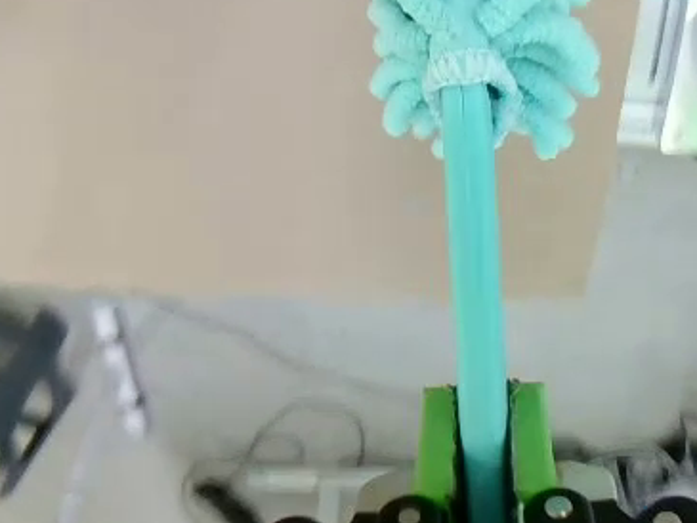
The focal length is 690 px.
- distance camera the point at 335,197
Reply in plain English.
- 509 mm.
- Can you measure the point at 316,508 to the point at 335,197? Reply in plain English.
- roughly 1795 mm
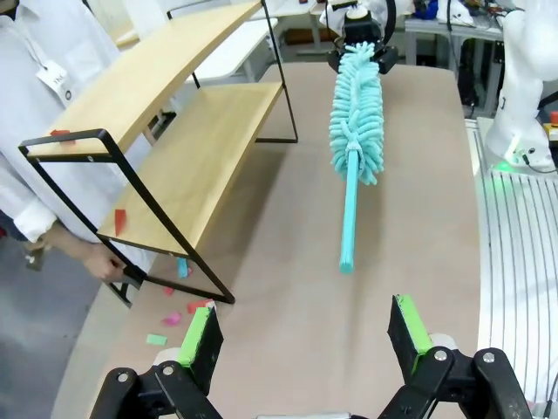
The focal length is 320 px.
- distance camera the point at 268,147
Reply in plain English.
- 735 mm.
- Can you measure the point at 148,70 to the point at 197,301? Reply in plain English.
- roughly 379 mm
